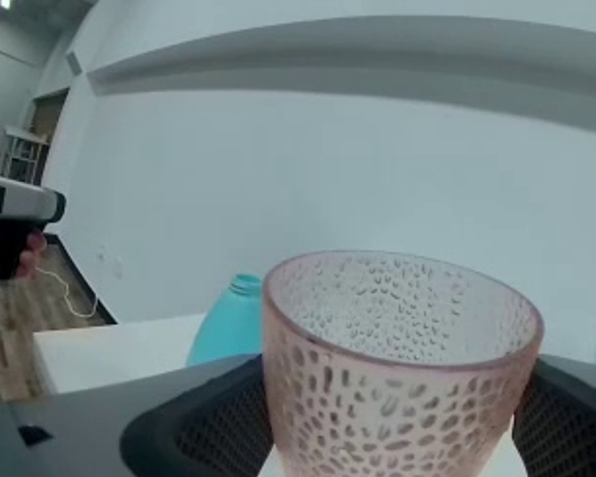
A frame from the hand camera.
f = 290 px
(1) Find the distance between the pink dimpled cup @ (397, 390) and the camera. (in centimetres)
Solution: 5.1 centimetres
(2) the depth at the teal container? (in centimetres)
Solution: 22.9 centimetres
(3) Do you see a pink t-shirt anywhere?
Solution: no
